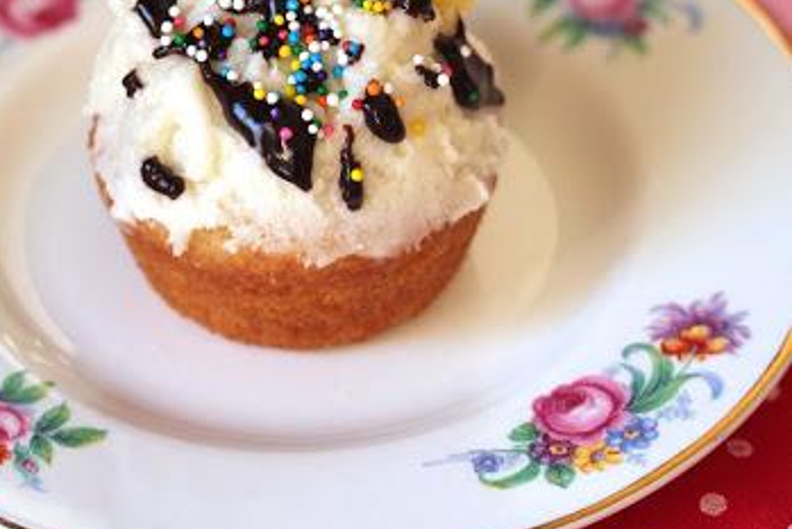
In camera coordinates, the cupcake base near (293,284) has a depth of 470 mm.
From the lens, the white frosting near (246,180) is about 462 mm away.
